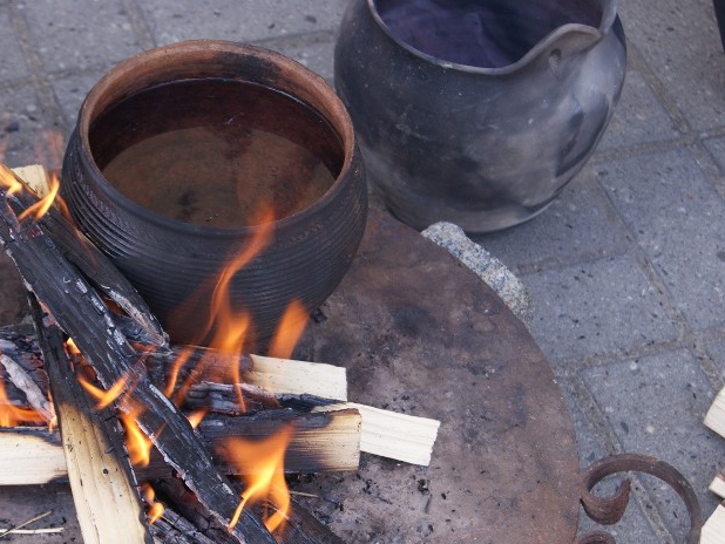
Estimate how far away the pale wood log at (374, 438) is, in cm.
240.2
